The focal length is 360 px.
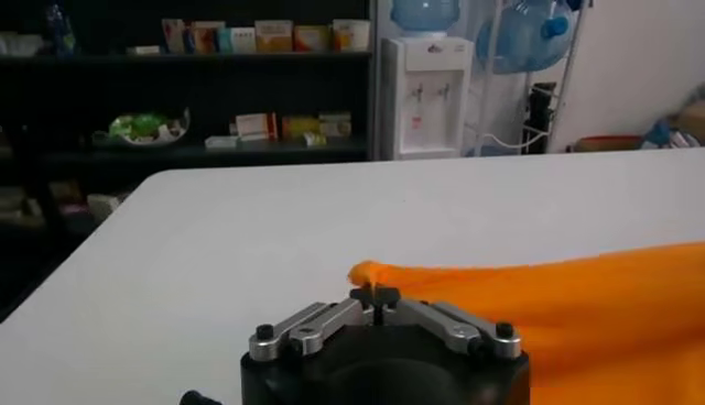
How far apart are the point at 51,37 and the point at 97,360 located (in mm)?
1670

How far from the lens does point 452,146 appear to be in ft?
5.07

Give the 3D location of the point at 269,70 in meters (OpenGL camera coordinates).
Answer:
(-0.389, 0.606, -1.622)

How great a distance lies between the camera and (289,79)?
1648 mm

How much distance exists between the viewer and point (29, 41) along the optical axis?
1.40 m

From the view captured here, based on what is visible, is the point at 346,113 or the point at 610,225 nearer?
the point at 610,225

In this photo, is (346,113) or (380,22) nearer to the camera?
(380,22)

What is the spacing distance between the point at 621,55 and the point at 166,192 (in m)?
2.21

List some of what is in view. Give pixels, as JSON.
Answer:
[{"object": "shirt", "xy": [573, 303]}]

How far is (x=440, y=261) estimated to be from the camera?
1.068 ft

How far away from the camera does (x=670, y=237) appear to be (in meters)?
0.35

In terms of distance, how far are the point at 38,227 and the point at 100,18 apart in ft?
3.19

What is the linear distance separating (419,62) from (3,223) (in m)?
1.99

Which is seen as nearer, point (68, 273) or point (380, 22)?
point (68, 273)

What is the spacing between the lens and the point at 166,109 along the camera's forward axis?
1.66 metres

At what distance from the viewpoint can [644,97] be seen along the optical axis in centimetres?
193.3

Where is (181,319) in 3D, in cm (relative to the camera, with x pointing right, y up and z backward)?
(-13.0, -8.5, -26.8)

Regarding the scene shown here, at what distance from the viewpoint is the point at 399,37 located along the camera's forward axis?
1388 mm
